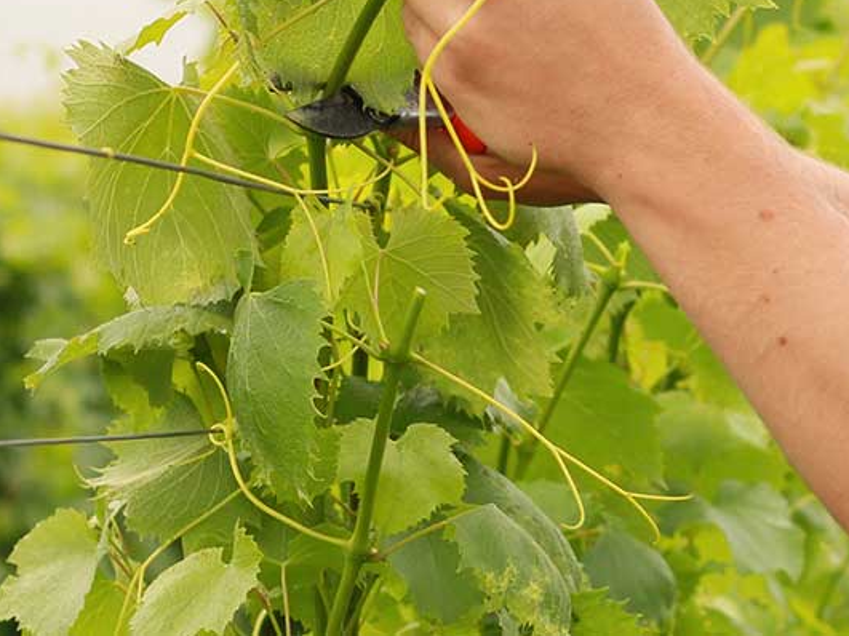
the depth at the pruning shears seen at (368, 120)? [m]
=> 1.377 m
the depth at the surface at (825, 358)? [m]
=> 1.251 m
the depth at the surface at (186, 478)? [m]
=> 1.398 m
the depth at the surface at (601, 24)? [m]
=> 1.267 m
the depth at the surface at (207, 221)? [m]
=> 1.385 m
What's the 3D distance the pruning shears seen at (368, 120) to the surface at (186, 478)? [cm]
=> 18.3 cm
